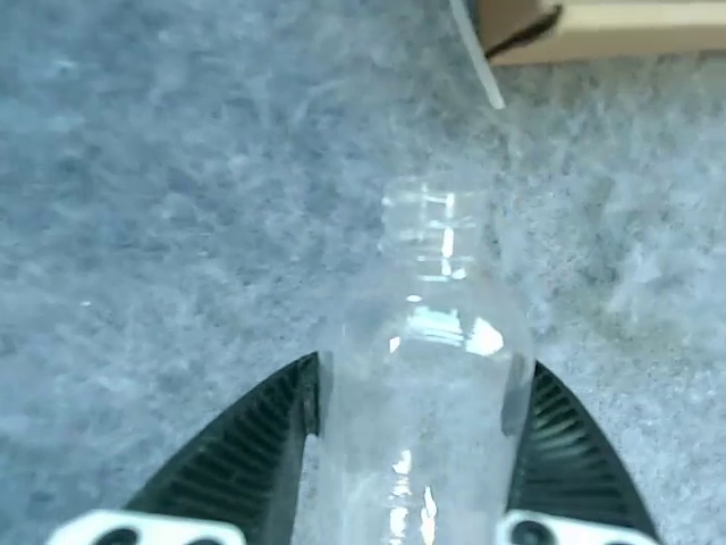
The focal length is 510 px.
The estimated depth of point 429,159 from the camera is 15.3 centimetres.
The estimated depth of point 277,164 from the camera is 14.4 centimetres.
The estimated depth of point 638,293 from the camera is 17.3 centimetres.
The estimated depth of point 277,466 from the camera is 9.2 centimetres.
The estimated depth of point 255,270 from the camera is 14.7 centimetres.
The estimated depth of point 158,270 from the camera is 14.1 centimetres.
